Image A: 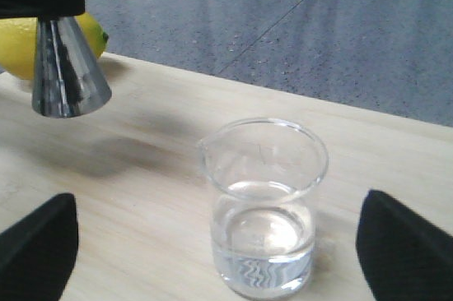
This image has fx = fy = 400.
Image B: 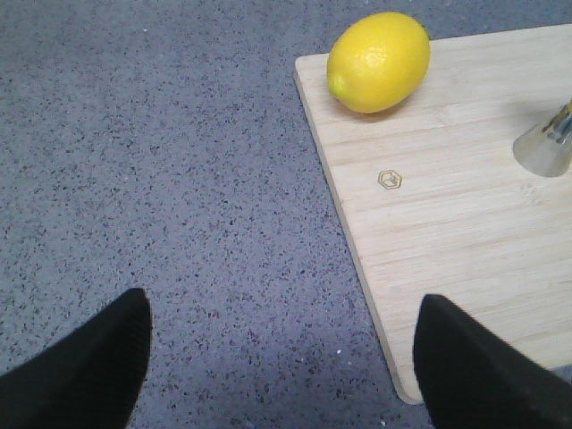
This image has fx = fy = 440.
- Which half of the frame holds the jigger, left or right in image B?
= right
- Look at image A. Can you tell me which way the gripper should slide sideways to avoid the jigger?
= right
